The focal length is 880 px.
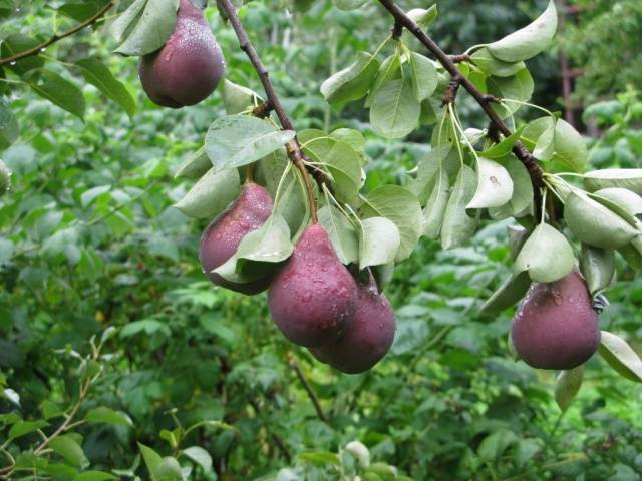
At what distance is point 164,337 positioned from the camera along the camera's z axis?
1.94 meters

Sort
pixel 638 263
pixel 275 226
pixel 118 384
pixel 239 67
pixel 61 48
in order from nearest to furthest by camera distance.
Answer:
pixel 275 226 → pixel 638 263 → pixel 118 384 → pixel 239 67 → pixel 61 48

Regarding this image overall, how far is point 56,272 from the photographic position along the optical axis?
2172mm

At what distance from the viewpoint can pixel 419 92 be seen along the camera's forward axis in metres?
0.97

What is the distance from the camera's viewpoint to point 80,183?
2240mm

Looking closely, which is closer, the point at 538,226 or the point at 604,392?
the point at 538,226

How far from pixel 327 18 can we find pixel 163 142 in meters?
0.70

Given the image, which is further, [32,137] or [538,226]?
[32,137]

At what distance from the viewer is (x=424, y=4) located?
867 cm

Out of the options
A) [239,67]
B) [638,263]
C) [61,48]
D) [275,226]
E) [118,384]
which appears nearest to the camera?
[275,226]

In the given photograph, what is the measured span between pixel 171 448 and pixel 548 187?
1.19 meters

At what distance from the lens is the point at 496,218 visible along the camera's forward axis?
3.00ft

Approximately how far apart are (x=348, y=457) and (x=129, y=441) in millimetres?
804

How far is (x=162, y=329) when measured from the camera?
6.08ft

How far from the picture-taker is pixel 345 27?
107 inches

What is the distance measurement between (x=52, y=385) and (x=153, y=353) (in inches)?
13.9

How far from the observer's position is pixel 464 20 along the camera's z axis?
10.5m

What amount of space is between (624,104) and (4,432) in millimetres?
1721

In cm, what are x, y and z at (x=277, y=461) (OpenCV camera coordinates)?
(-11, 53, 212)

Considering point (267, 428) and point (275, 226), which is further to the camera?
point (267, 428)

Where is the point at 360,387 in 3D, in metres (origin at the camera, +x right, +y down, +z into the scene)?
(0.10, 0.37, 2.23)

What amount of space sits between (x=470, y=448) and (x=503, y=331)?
30cm

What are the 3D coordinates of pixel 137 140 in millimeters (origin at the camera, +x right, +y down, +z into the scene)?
(-524, -285, 2520)
